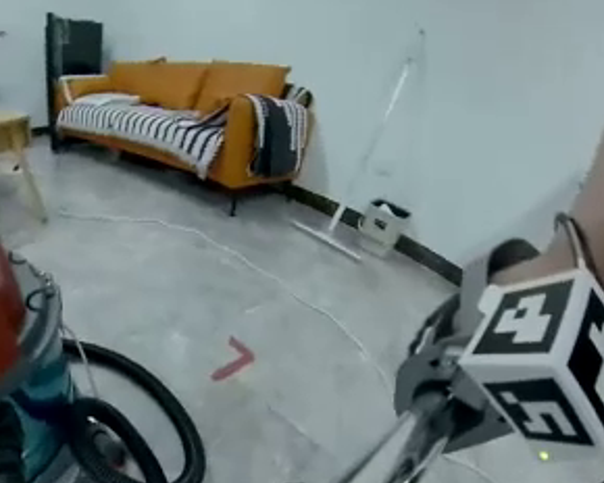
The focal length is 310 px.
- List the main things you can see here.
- There is an orange sofa with striped throws, a long-handled floor tool, a small white bin, a black hose, a white cable, a red mark on the floor and a cube with black-and-white markers.
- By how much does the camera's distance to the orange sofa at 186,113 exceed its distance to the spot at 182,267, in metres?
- about 0.56 m
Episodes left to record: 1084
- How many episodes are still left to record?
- 1084 episodes
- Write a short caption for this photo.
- A room with a sofa against a pale wall, seen past a gripper and a vacuum-like machine with a black hose.
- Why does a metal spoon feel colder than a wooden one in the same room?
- Metal conducts heat away from your hand faster than wood does.
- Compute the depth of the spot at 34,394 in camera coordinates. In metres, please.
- about 0.27 m
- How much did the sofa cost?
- Can't tell from the photo.
